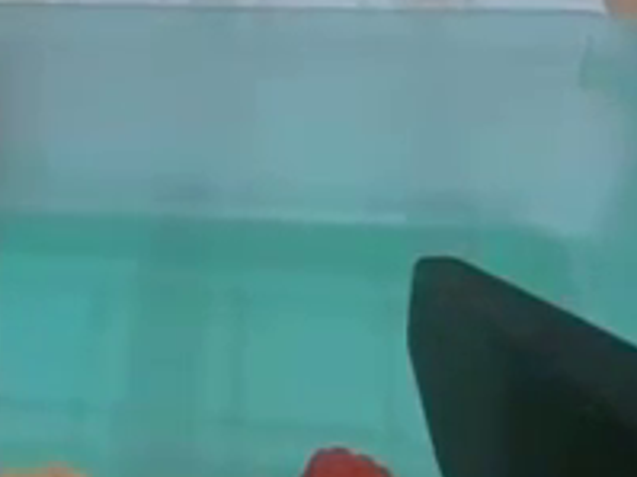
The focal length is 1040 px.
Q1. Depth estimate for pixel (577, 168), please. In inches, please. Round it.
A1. 12

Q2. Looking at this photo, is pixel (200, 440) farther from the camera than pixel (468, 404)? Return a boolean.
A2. true

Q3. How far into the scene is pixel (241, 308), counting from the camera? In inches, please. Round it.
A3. 11

